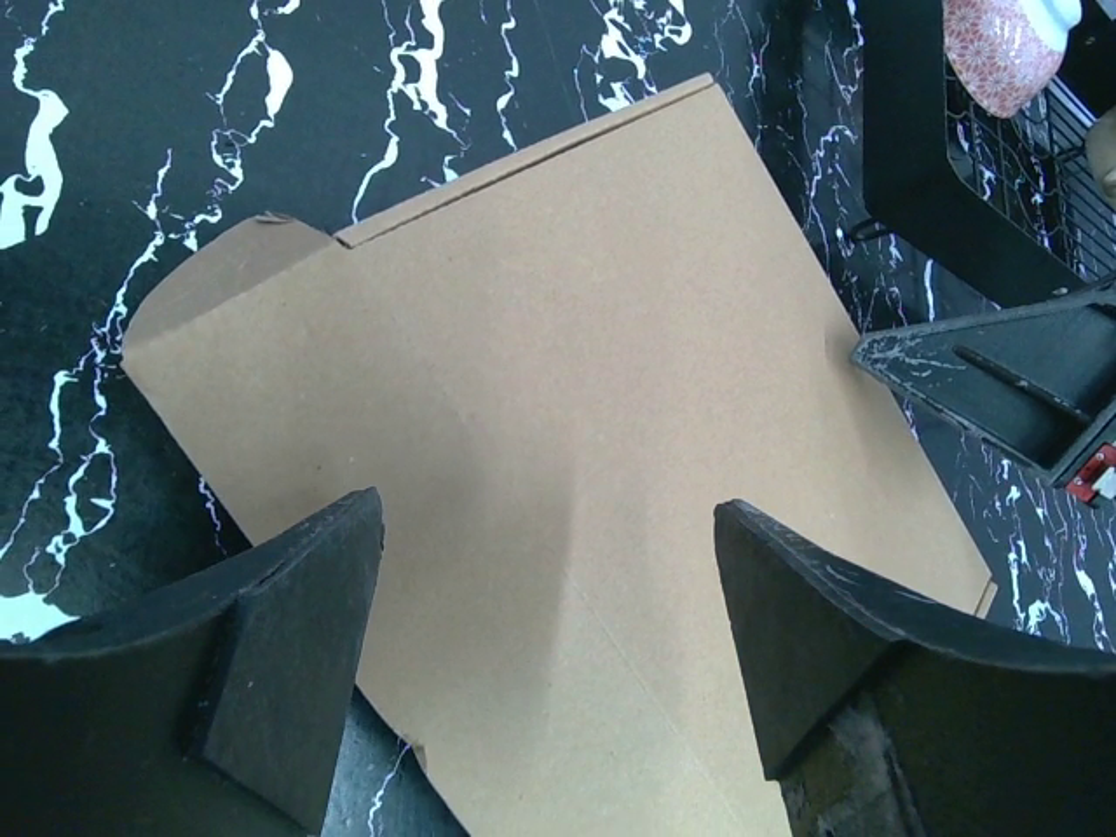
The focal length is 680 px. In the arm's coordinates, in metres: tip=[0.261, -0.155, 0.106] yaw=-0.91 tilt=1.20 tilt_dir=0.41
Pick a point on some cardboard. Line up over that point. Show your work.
Cardboard: pixel (586, 344)
Going straight down, the gripper lands at: (472, 529)
Offset right in the picture: about 0.035 m
Offset up in the picture: about 0.059 m
Picture right, in the arm's axes = (cos(yaw), sin(yaw)) = (cos(-0.91), sin(-0.91)) = (0.614, -0.790)
Picture up, in the arm's axes = (-sin(yaw), cos(yaw)) = (0.790, 0.614)
Move = offset right * picture right + offset up * picture up = 0.035 * (0.614, -0.790) + 0.059 * (0.790, 0.614) = (0.068, 0.009) m
Target = tip + move = (0.261, -0.155) + (0.068, 0.009) = (0.329, -0.146) m
Distance to move = sqrt(0.068^2 + 0.009^2) = 0.069 m
Already lined up (within 0.02 m)? 0.069 >= 0.02, so no
